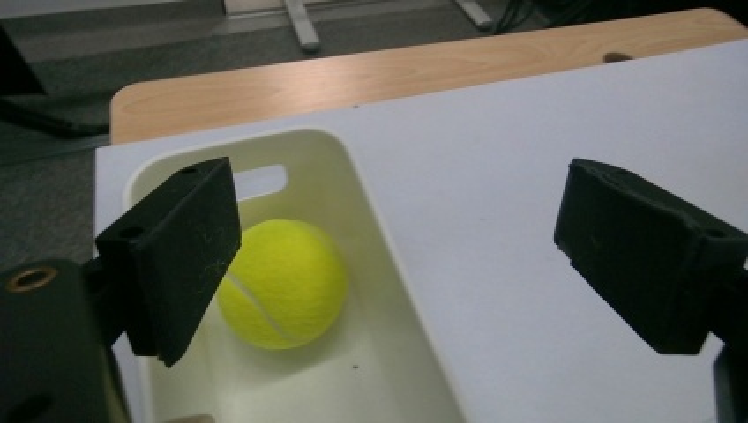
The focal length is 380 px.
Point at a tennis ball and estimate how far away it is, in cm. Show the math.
Position in the image: (284, 284)
Edge pixels: (258, 347), (311, 225)
Apparent size = sqrt((311 - 258)**2 + (347 - 225)**2) = 133 px
Actual size ~ 6.3 cm
Depth = focal length * actual size / apparent size = 380 * 6.3 / 133 = 18.0 cm
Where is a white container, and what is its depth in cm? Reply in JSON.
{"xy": [362, 376], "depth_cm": 21.4}
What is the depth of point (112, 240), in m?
0.063
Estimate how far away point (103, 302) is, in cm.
6.3
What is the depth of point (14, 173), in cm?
103.6
